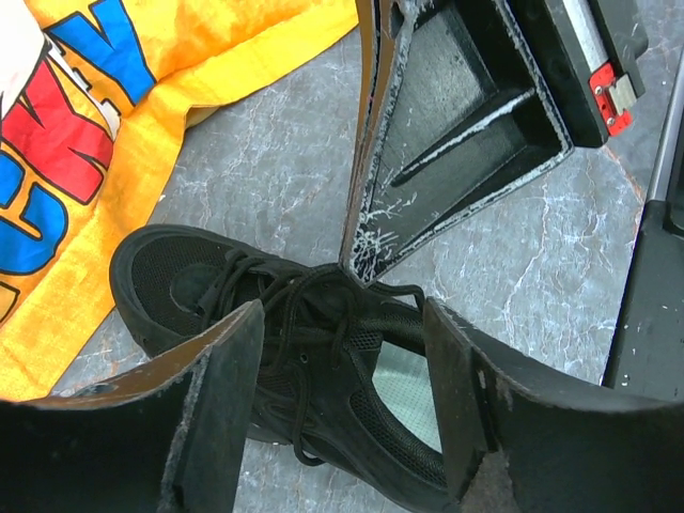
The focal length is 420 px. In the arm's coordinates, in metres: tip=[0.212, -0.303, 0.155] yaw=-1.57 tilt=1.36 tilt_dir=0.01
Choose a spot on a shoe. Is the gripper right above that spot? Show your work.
Shoe: pixel (179, 278)
Spot straight below the gripper: (346, 335)
Gap right in the picture ≈ -0.093 m
Gap up in the picture ≈ 0.044 m
Picture right, in the arm's axes = (cos(yaw), sin(yaw)) = (cos(-1.57), sin(-1.57)) = (0.001, -1.000)
Picture up, in the arm's axes = (-sin(yaw), cos(yaw)) = (1.000, 0.001)
Move = gap right * picture right + gap up * picture up = -0.093 * (0.001, -1.000) + 0.044 * (1.000, 0.001) = (0.044, 0.093) m
Goal = tip + move = (0.212, -0.303) + (0.044, 0.093) = (0.256, -0.210) m
Length of the move = sqrt(0.044^2 + 0.093^2) = 0.103 m
Lined up (within 0.02 m)? 0.103 >= 0.02, so no
